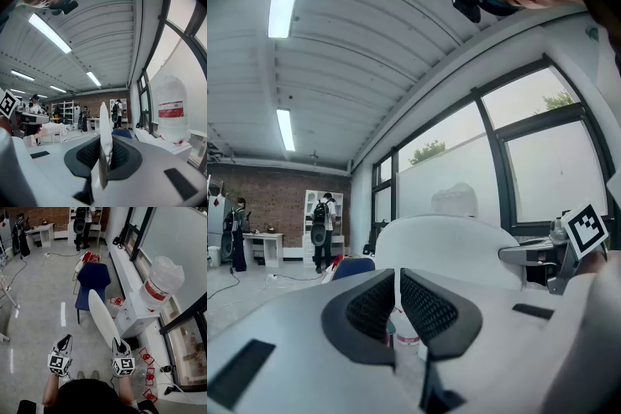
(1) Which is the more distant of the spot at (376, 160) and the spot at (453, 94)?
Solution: I'd go with the spot at (376, 160).
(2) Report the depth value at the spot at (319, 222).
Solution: The depth is 2.28m.
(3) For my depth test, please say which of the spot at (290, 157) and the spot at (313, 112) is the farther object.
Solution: The farther one is the spot at (290, 157).
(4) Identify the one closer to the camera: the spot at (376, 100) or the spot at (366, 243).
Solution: It's the spot at (376, 100).
